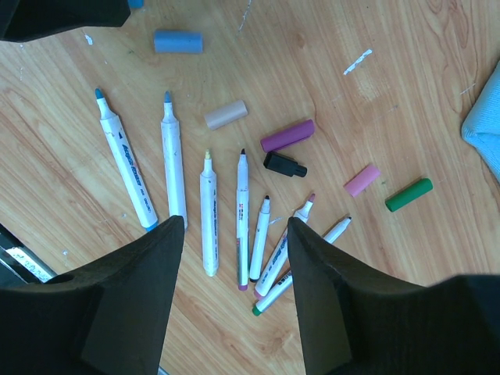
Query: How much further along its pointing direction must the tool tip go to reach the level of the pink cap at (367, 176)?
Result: About 9.0 cm.
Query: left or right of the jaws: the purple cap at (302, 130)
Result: Right.
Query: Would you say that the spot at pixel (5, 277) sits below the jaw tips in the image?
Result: Yes.
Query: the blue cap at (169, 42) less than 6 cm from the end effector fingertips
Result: No.
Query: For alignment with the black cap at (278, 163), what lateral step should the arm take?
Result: Right 3.0 cm.
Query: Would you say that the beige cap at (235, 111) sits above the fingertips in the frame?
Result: Yes.
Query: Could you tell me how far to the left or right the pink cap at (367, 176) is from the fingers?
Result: Right 10.8 cm.
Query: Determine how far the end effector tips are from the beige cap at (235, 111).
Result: About 9.8 cm.
